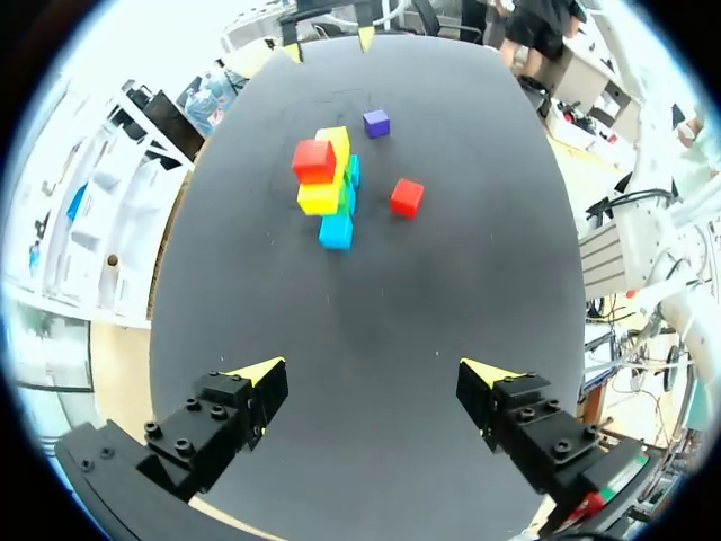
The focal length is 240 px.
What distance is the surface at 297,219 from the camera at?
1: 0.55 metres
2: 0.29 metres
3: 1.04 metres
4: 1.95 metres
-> 2
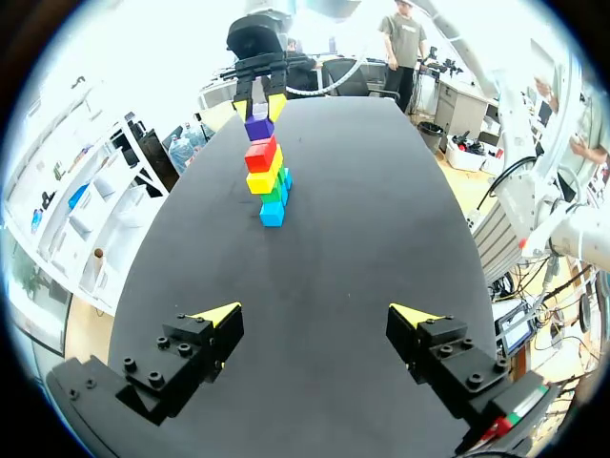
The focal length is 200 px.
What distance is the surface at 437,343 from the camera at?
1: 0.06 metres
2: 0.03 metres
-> 1
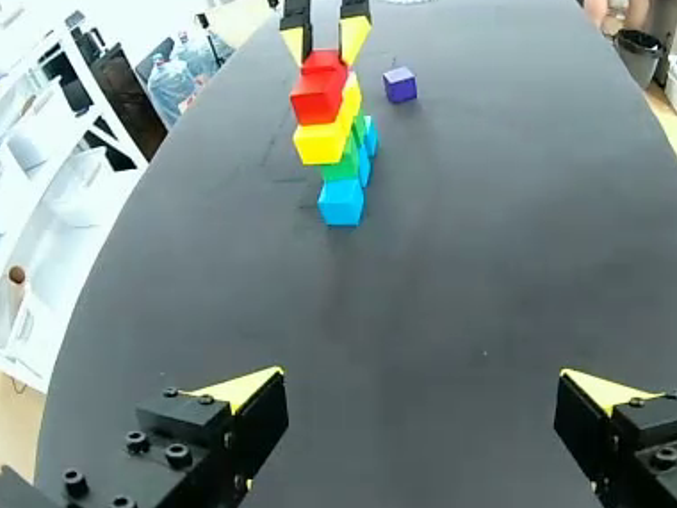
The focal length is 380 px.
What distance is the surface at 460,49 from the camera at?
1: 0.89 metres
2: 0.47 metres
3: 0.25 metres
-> 2
